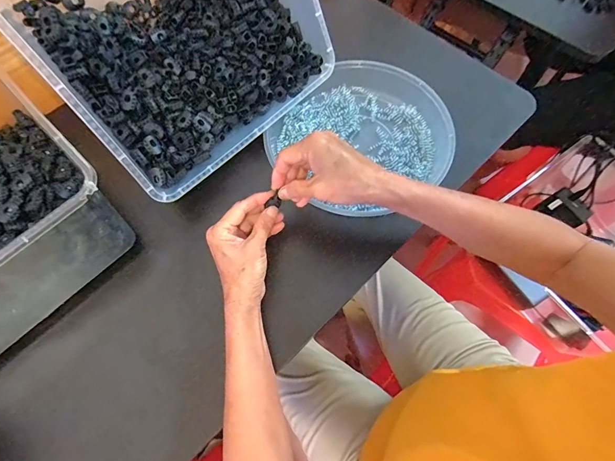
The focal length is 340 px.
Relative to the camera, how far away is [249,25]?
427mm

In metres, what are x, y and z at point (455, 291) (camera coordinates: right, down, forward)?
(0.315, 0.131, 0.731)

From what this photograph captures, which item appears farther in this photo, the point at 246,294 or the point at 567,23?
the point at 567,23

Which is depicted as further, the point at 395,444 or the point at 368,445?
the point at 368,445

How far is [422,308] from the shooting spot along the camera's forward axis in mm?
579

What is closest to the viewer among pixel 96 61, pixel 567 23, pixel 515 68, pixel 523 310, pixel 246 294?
pixel 246 294

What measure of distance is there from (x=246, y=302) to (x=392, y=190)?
180mm

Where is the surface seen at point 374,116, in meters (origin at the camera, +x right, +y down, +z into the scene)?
(0.095, -0.161, 0.486)

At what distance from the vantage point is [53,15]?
35.9 centimetres

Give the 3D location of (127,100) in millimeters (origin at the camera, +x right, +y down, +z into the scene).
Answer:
(-200, -145, 385)

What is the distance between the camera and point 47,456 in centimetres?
38.4

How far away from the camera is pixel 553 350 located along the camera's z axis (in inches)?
25.16

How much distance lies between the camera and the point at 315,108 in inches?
19.38

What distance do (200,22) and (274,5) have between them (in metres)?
0.094

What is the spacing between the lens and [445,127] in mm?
449

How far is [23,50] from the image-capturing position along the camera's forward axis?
274 millimetres

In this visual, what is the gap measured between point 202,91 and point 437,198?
0.310 meters

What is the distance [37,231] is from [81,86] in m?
0.179

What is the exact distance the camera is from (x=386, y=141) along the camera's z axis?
0.467 m

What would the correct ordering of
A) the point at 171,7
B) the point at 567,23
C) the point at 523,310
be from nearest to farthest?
1. the point at 171,7
2. the point at 567,23
3. the point at 523,310

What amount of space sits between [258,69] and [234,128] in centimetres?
8.2

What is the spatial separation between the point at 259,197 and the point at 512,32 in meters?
0.654

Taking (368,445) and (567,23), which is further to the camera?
(567,23)
